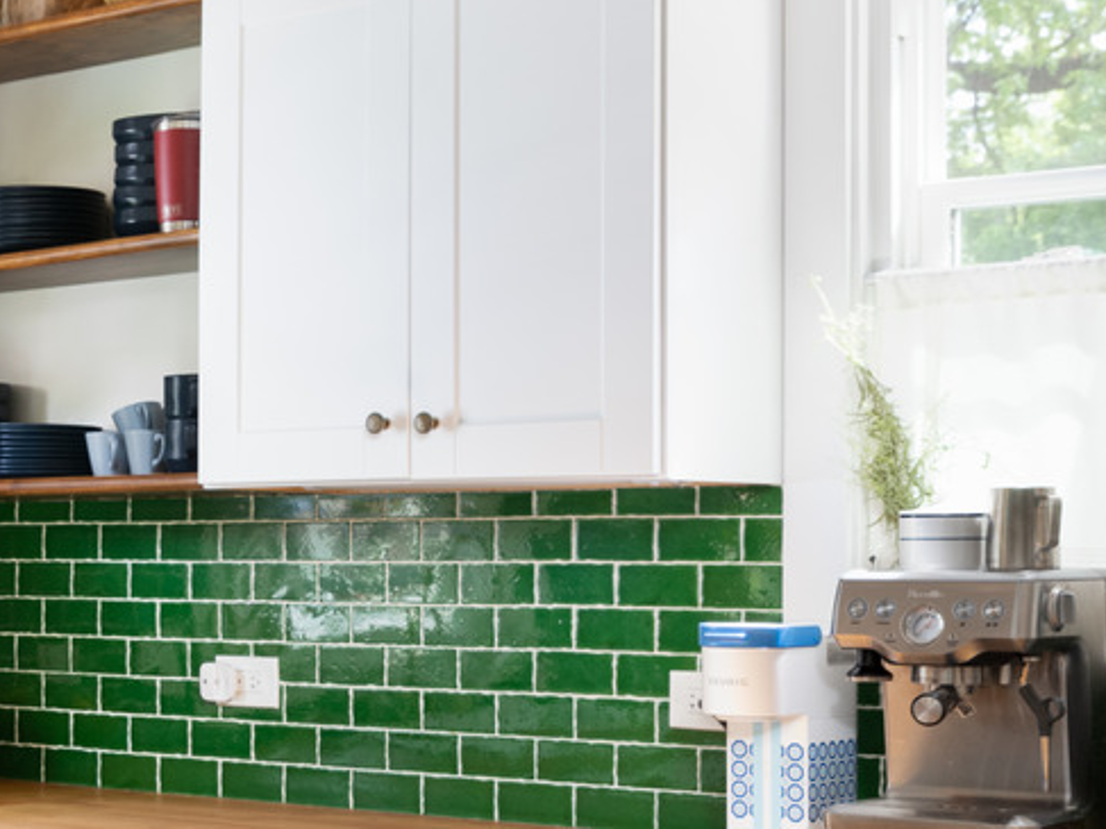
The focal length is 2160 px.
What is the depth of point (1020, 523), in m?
2.90
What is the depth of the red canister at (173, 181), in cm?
385.9
